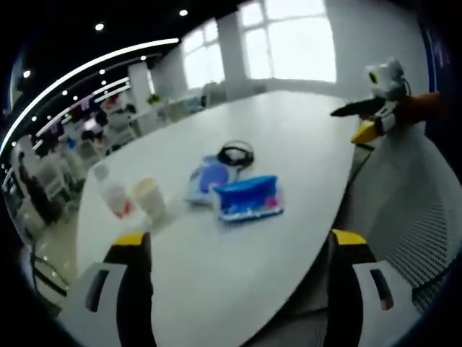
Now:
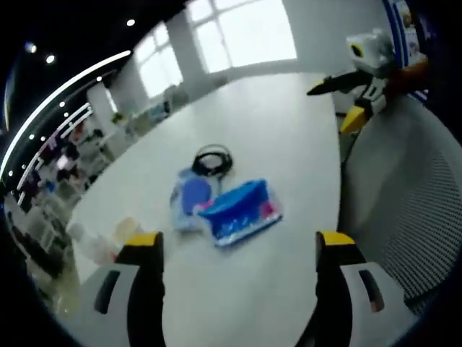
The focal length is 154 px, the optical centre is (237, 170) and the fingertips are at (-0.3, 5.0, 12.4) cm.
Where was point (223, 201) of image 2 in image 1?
[236, 185]
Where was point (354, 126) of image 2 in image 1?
[364, 138]
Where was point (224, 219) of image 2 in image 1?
[233, 199]
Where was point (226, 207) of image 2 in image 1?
[237, 190]
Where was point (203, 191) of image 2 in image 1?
[222, 176]
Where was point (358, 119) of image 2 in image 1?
[368, 132]
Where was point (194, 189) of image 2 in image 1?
[214, 173]
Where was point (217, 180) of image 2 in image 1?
[236, 170]
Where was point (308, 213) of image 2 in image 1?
[306, 214]
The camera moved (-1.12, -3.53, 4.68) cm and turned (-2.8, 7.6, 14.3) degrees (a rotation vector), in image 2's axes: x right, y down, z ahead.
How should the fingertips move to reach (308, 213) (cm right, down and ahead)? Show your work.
In image 1: (306, 214)
Lens distortion: too large to triangulate
Depth by eye ≈ 24.2 cm
Right of the camera ≈ 12.5 cm
Down from the camera ≈ 7.6 cm
Offset = (right, down, depth) - fingertips = (12.5, 7.6, 24.2) - (-0.3, 5.0, 12.4) = (12.8, 2.6, 11.8) cm
Is that point where the fingertips would close? no
